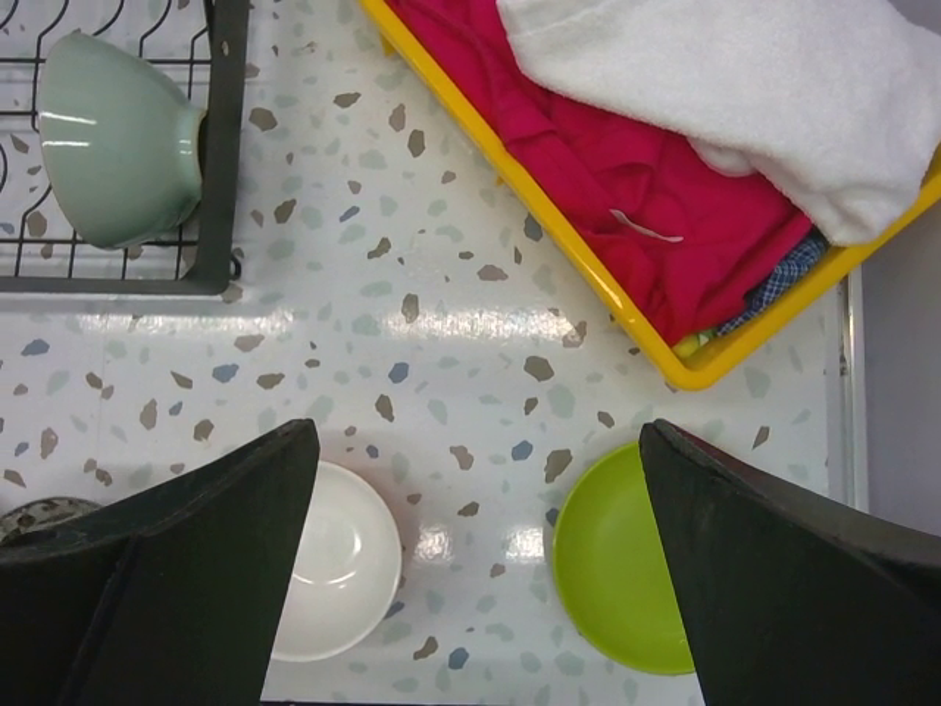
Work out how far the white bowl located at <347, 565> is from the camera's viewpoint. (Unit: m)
0.391 m
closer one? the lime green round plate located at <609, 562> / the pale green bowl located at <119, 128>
the pale green bowl
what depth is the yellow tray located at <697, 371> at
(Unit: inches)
13.4 in
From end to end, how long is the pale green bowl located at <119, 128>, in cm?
10.8 cm
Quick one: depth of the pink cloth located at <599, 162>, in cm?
34.7 cm
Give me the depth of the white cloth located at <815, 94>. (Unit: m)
0.309 m
